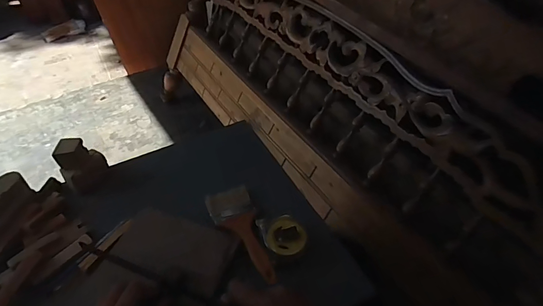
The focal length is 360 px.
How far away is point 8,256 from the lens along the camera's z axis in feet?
1.62

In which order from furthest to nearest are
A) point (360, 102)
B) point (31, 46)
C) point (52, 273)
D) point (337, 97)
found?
1. point (31, 46)
2. point (337, 97)
3. point (360, 102)
4. point (52, 273)

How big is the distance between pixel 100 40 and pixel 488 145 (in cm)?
240.7

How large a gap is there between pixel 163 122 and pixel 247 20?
1.889ft

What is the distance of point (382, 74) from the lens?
82.1cm

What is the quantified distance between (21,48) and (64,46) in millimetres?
294

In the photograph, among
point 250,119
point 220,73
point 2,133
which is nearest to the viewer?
point 250,119

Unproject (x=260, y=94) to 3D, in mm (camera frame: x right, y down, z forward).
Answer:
(-32, -175, 1093)

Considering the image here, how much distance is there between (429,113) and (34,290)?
0.73 meters

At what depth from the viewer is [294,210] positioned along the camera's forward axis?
0.54 metres

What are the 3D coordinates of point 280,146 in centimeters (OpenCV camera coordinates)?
(2.5, -1.8, 102.1)

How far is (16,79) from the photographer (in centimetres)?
215.5

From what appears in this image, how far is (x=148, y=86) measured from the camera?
66.06 inches

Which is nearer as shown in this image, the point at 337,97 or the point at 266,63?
the point at 337,97

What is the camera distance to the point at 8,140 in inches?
56.92

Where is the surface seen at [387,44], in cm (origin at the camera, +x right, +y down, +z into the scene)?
(26.3, -24.5, 82.2)

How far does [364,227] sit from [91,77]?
192.1cm

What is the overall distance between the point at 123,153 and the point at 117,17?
0.65 metres

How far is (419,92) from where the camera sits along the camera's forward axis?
2.483ft

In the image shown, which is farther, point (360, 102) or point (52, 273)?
point (360, 102)

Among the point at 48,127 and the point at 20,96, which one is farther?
the point at 20,96

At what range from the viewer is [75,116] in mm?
1558

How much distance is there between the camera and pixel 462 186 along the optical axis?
2.208 ft
